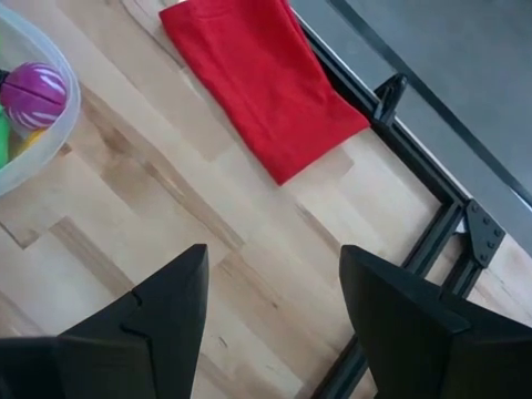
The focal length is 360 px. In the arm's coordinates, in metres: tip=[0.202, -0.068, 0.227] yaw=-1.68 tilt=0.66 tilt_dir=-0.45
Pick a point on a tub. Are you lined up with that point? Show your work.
Tub: pixel (28, 161)
Where the gripper would land if lowered straight down: (196, 282)
Offset right in the picture ≈ -0.141 m
Offset up in the picture ≈ 0.090 m
Picture right, in the arm's axes = (cos(yaw), sin(yaw)) = (cos(-1.68), sin(-1.68)) = (-0.109, -0.994)
Picture up, in the arm's axes = (-sin(yaw), cos(yaw)) = (0.994, -0.109)
Move = offset right × picture right + offset up × picture up = -0.141 × (-0.109, -0.994) + 0.090 × (0.994, -0.109) = (0.105, 0.130) m
Target = tip + move = (0.202, -0.068) + (0.105, 0.130) = (0.307, 0.062) m
Length of the move = √(0.105² + 0.130²) = 0.167 m
Lined up (within 0.02 m)? 0.167 ≥ 0.02, so no
